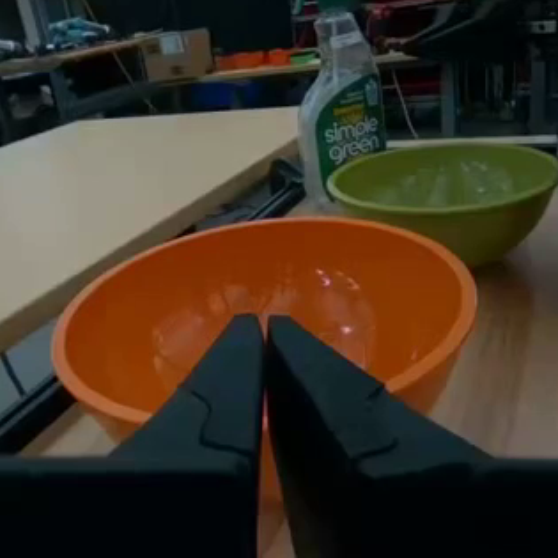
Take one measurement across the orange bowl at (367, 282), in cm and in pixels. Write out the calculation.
Actual size ≈ 20.5 cm
Opposite edges: (52, 343), (476, 304)
Size in the image = √((476 − 52)² + (343 − 304)²) = 426 px
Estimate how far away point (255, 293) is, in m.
0.399
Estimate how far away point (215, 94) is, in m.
3.182
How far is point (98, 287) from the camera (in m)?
0.349
